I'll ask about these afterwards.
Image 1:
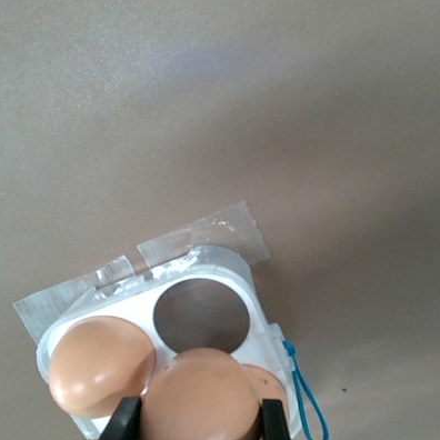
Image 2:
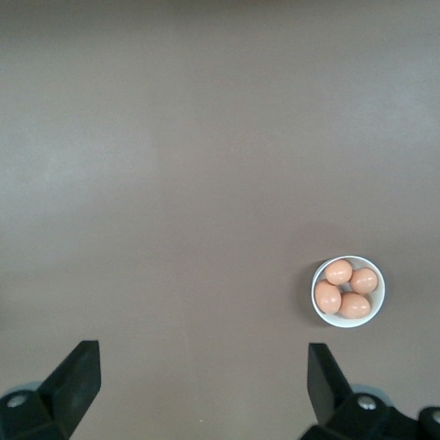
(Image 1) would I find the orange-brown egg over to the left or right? Left.
